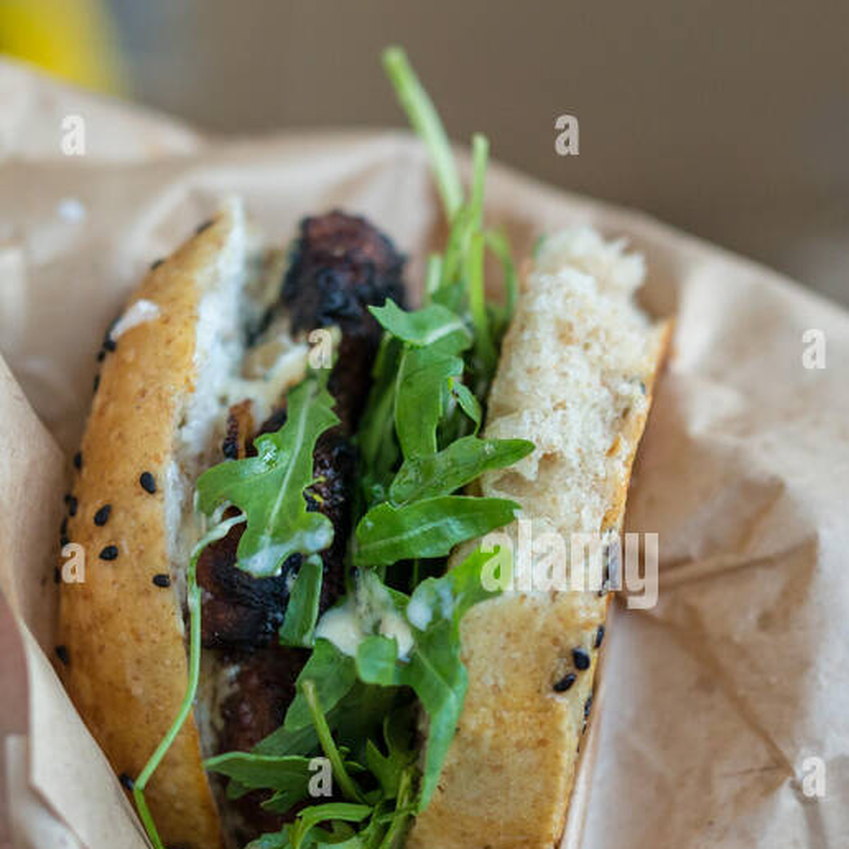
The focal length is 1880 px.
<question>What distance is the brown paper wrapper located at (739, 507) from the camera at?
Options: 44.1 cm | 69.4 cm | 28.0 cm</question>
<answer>28.0 cm</answer>
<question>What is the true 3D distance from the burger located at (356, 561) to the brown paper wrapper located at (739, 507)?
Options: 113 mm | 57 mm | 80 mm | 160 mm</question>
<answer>57 mm</answer>
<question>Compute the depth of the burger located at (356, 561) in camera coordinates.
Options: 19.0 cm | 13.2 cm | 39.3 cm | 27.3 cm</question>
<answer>27.3 cm</answer>
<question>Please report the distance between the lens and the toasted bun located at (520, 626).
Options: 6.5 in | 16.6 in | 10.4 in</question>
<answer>10.4 in</answer>
